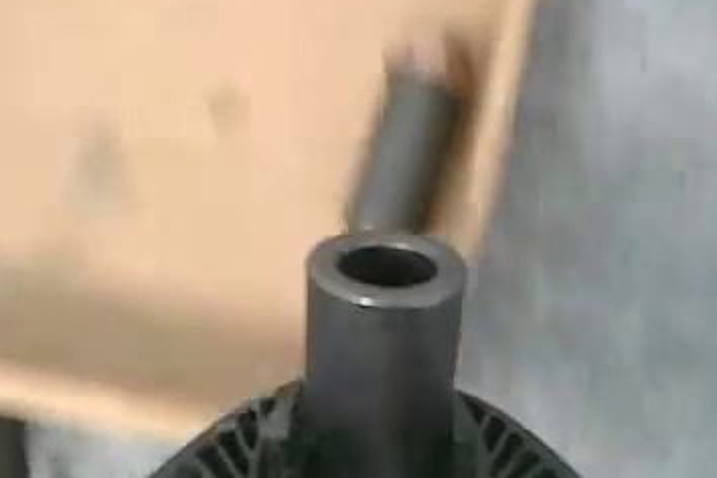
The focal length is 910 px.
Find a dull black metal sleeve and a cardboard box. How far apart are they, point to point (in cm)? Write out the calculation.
Dull black metal sleeve: pixel (383, 308), depth ≈ 10.2 cm
Cardboard box: pixel (73, 59), depth ≈ 22.9 cm
Difference across the image ≈ 10.1 cm
Depth difference = 22.9 - 10.2 = 12.7 cm
Distance = √(difference across the image² + depth difference²) = √(10.1² + 12.7²) = 16.2 cm
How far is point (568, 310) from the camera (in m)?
0.20
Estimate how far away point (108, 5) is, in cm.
23.3
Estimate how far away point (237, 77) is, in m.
0.23
